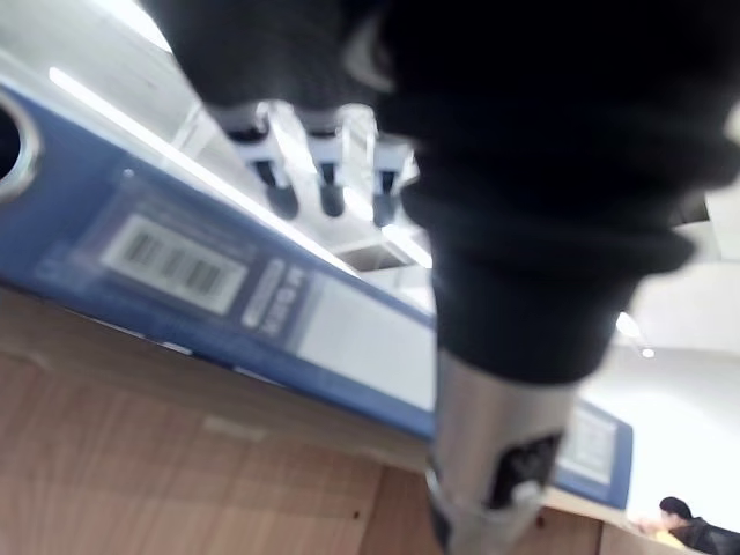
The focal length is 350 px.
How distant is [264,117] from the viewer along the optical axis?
0.09 metres

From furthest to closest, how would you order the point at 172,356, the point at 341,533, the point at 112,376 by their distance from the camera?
the point at 341,533 > the point at 112,376 > the point at 172,356

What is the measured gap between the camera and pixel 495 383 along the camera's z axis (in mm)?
55

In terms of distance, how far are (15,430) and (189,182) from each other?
0.34 meters

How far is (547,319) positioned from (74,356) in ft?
0.36

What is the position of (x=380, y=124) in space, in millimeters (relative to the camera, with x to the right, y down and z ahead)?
(0, -25, 54)

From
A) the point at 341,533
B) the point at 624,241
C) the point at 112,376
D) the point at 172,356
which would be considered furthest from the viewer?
the point at 341,533

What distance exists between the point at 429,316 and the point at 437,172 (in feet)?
0.16

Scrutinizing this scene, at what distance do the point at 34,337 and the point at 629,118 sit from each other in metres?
0.11

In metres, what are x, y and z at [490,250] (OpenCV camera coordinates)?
(0.015, -0.005, 0.047)

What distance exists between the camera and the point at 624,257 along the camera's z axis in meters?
0.04

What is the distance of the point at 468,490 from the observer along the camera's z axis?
2.57 inches

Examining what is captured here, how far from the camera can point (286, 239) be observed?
0.250 ft

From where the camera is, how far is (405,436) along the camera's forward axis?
0.10m

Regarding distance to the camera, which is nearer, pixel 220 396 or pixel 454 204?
pixel 454 204

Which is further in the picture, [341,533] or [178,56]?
[341,533]

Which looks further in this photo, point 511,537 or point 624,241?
point 511,537

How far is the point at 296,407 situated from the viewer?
77 millimetres

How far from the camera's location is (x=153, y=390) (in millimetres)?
113

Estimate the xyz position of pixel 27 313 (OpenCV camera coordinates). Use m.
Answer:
(-0.062, 0.005, 0.062)

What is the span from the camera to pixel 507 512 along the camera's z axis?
67 mm

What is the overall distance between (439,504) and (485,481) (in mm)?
14

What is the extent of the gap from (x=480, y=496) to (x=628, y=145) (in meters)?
0.06
